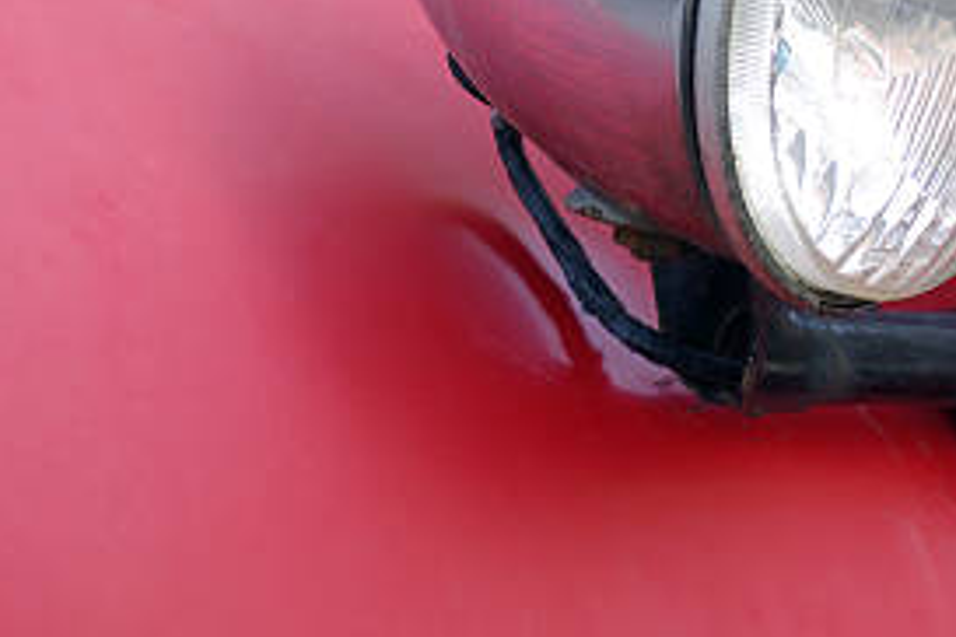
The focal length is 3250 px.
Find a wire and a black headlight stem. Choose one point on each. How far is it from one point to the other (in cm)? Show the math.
Wire: pixel (597, 285), depth: about 91.1 cm
Black headlight stem: pixel (814, 344), depth: about 91.2 cm
Difference in the image plane: about 6.3 cm
Depth difference = 91.2 - 91.1 = 0.1 cm
Distance = sqrt(difference in the image plane^2 + depth difference^2) = sqrt(6.3^2 + 0.1^2) = 6.3 cm
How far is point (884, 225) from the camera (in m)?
0.833
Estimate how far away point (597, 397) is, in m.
0.920
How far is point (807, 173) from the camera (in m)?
0.816
